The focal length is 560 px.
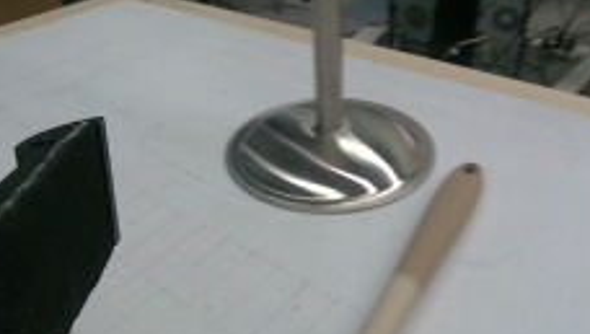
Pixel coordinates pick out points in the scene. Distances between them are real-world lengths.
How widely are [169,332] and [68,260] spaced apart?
206mm

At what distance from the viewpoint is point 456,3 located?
1.763m

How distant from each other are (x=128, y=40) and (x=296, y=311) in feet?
1.414

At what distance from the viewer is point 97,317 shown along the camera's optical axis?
0.285 metres

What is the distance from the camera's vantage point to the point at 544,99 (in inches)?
17.68

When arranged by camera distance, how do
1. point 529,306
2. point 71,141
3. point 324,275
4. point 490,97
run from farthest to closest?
point 490,97
point 324,275
point 529,306
point 71,141

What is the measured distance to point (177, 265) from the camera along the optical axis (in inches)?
12.34

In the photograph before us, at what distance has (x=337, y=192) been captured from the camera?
352 millimetres

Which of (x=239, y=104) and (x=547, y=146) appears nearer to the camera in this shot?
(x=547, y=146)

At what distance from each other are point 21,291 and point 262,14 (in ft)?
8.609

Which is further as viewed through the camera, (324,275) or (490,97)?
(490,97)

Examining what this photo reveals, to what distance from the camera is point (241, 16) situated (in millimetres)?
695

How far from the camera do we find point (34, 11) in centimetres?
201.7

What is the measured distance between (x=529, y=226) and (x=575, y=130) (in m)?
0.124

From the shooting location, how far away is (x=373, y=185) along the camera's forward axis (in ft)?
1.162

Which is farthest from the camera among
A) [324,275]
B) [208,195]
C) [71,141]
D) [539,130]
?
[539,130]

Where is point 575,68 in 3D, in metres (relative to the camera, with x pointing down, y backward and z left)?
(-0.322, -1.805, -0.919)

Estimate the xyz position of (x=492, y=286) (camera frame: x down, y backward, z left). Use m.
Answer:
(0.060, -0.288, -0.100)

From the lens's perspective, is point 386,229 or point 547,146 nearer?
point 386,229

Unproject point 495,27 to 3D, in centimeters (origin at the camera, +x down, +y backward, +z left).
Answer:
(-43.4, -170.9, -62.3)

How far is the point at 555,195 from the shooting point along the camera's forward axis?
1.135ft

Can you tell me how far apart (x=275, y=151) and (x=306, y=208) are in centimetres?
6.2
